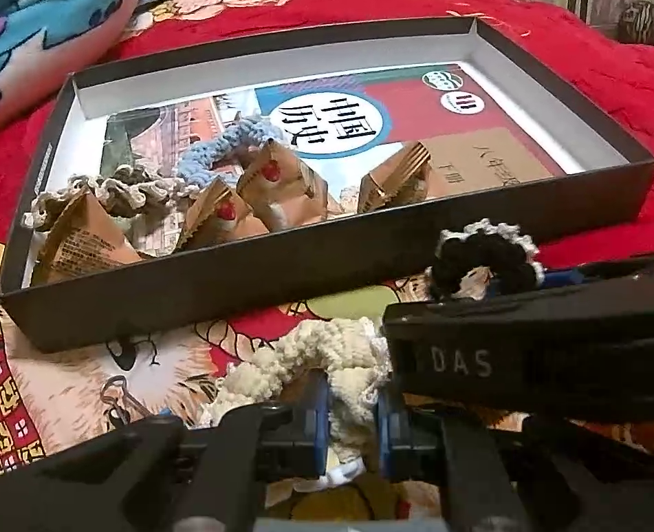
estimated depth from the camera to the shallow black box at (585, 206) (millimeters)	227
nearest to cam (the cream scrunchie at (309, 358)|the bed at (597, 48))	cream scrunchie
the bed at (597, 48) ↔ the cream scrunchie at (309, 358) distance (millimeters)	460
